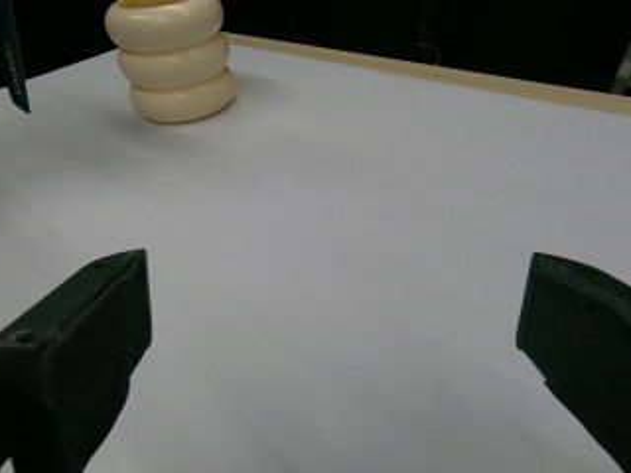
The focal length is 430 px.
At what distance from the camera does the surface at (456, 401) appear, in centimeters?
It's roughly 17.6 centimeters from the lens.

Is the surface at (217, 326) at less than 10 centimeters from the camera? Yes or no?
No.

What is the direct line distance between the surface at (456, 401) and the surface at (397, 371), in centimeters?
Roughly 2.6 centimeters.

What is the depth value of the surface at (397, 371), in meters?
Somewhere near 0.188 meters.

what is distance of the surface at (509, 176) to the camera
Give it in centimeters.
Looks like 29.9 centimeters.

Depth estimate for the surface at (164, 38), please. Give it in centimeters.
Looks like 34.2 centimeters.

